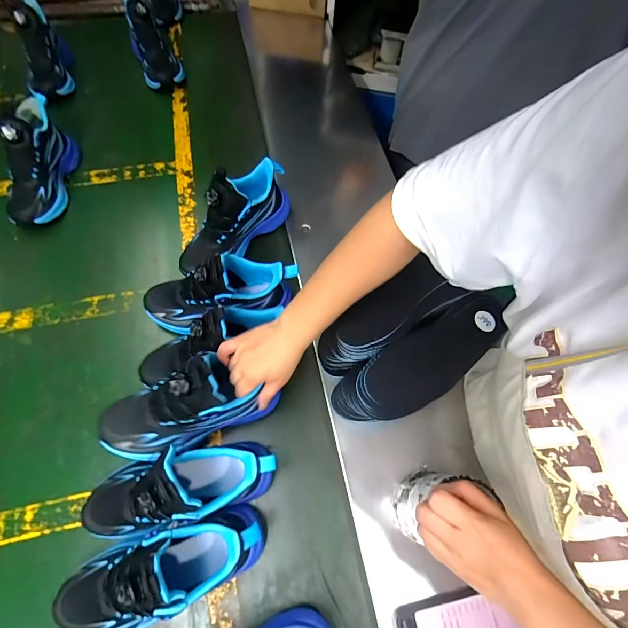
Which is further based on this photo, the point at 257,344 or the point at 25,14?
the point at 25,14

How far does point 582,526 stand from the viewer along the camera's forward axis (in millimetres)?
212

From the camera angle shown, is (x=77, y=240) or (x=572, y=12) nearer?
(x=572, y=12)

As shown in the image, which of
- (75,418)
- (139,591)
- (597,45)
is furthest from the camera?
(597,45)

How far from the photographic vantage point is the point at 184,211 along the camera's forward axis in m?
0.67

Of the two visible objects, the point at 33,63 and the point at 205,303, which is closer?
the point at 205,303

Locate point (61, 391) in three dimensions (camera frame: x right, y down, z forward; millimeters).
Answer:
(-383, 117, 520)

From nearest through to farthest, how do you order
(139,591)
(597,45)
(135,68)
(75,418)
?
(139,591) < (75,418) < (597,45) < (135,68)

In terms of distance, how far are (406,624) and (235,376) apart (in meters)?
0.34

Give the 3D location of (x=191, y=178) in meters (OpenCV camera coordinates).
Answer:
(-0.257, -0.285, 0.718)

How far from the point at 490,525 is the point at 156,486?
12.42 inches

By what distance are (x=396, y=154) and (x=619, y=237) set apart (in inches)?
29.00

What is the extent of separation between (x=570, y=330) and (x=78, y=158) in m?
0.92

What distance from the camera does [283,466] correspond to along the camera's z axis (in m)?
0.50

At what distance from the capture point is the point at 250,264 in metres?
0.53

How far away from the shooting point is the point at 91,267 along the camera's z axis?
620mm

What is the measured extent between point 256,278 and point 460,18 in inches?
22.21

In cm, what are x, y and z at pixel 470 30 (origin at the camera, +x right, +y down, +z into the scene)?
(26.2, -47.5, 57.2)

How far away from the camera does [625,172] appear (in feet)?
0.53

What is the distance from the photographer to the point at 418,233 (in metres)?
0.30

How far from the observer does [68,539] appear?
441mm

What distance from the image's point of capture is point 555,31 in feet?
1.77

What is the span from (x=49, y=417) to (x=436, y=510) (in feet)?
1.74
